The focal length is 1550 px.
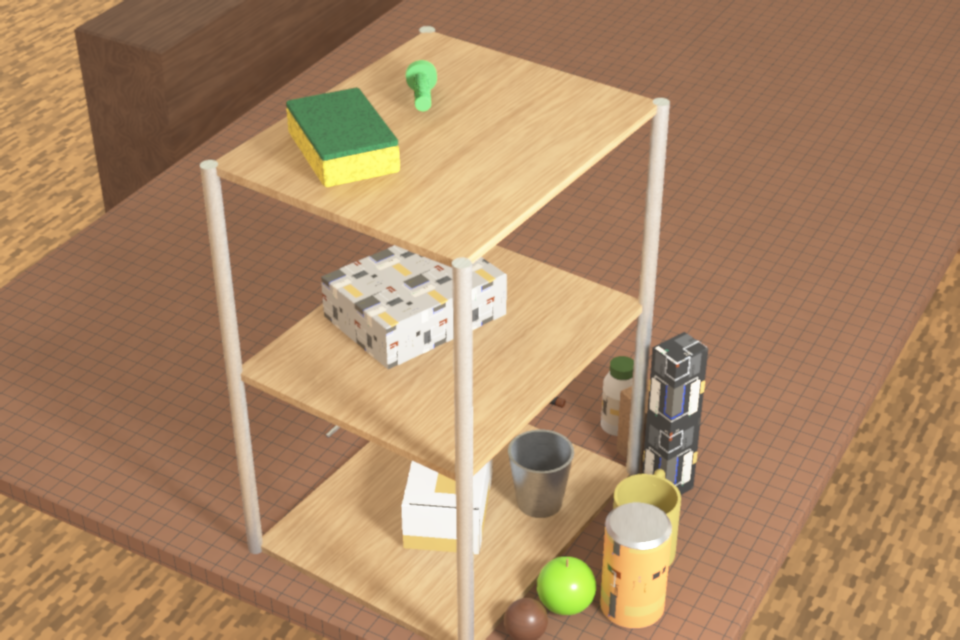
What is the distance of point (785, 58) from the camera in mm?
2628

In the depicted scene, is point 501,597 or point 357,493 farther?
point 357,493

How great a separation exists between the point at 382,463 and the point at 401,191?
1.666 ft

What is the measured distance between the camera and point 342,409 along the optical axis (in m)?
1.496

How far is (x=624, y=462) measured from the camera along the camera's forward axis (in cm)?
180.3

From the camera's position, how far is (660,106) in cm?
149.2

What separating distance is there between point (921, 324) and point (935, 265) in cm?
122.9

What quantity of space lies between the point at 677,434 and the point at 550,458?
14.5 cm

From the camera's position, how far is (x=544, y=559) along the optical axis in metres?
1.664

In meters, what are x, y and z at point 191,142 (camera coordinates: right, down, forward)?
(-0.503, -0.309, 2.706)

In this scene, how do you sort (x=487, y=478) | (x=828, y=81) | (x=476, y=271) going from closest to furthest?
(x=476, y=271) → (x=487, y=478) → (x=828, y=81)

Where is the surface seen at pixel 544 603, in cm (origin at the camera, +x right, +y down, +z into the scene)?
(6.6, 29.2, 159.7)

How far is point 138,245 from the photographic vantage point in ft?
7.124

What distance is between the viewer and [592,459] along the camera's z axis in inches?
70.63

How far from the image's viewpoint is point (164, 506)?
1.745 m

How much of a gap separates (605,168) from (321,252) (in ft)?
1.532

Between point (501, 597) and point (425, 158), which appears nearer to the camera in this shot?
point (425, 158)
